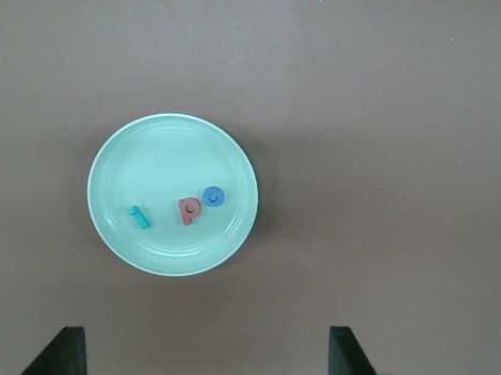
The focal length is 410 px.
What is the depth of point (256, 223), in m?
0.519
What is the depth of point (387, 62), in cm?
47.6
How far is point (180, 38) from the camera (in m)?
0.465
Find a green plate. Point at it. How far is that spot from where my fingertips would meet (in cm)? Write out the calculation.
Where the fingertips would meet: at (208, 335), depth ~ 16.4 cm
Green plate: at (161, 159), depth ~ 49.2 cm
Forward = object depth - fingertip depth = 49.2 - 16.4 = 32.8 cm
Right of the fingertips ~ -7.7 cm
Down from the fingertips ~ -8.6 cm
Distance = sqrt(forward**2 + right**2 + down**2) = sqrt(32.8**2 + (-7.7)**2 + (-8.6)**2) = 34.8 cm
